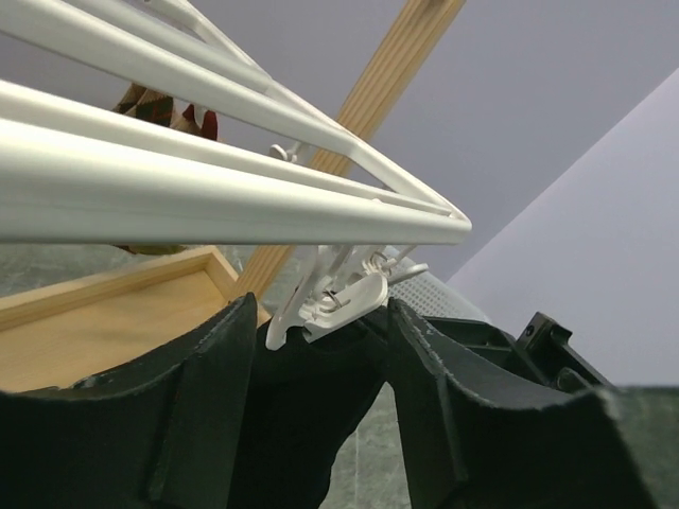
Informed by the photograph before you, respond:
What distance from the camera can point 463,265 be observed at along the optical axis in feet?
3.758

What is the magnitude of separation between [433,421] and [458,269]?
1.122 m

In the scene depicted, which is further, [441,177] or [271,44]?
[441,177]

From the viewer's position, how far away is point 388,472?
665mm

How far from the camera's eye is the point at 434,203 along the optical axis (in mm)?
223

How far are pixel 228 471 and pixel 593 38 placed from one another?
0.892m

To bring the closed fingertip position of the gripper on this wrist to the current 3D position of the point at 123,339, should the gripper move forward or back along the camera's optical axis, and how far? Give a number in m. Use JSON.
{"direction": "forward", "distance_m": 0.422}

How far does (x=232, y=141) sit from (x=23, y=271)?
348 mm

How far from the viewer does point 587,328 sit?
0.863m

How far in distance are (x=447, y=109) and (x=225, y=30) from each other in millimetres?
402

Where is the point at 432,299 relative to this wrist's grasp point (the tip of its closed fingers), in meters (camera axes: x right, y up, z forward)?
(0.226, -0.081, 0.819)

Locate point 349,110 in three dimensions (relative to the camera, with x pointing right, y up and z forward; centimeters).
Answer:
(1.3, 16.6, 46.9)

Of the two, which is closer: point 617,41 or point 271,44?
point 271,44

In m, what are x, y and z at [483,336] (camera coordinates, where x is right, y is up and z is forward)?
(0.074, -0.040, 0.210)

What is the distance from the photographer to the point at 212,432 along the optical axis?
100mm

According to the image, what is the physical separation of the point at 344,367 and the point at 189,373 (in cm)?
13.3

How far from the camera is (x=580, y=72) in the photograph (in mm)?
767

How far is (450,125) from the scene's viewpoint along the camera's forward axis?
0.772 metres

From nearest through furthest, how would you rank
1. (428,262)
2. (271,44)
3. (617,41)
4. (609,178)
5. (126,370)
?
(126,370) < (271,44) < (617,41) < (609,178) < (428,262)

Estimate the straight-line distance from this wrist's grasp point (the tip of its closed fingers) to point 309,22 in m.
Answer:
0.536

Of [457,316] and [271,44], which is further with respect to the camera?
[457,316]

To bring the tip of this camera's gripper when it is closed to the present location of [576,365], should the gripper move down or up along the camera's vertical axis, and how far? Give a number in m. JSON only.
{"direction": "down", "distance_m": 0.029}

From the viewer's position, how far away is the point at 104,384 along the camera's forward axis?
0.236 feet

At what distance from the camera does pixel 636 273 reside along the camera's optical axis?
0.808m

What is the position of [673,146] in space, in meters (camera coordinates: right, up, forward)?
(0.645, 0.212, 0.790)

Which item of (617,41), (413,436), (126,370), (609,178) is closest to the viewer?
(126,370)

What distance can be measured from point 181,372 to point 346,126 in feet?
1.414
